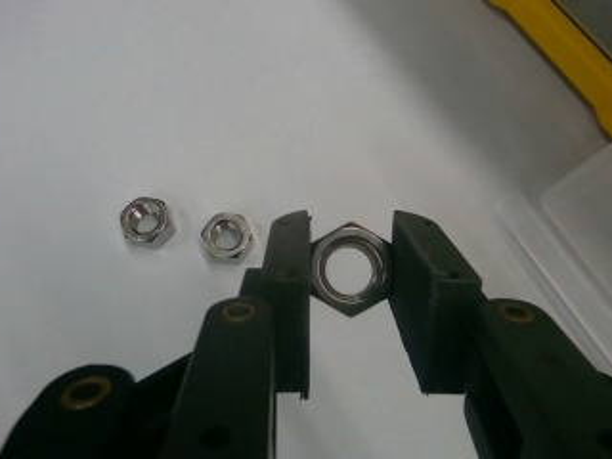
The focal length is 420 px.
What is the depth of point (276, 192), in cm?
20.6
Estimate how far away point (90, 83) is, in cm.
21.9
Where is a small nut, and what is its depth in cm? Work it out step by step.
Pixel: (148, 228)
Opposite edges: (129, 205), (165, 242)
Apparent size = √((165 − 129)² + (242 − 205)²) = 52 px
Real size ≈ 2.3 cm
Depth = focal length × real size / apparent size = 420 × 2.3 / 52 = 18.6 cm
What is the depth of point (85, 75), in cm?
22.1
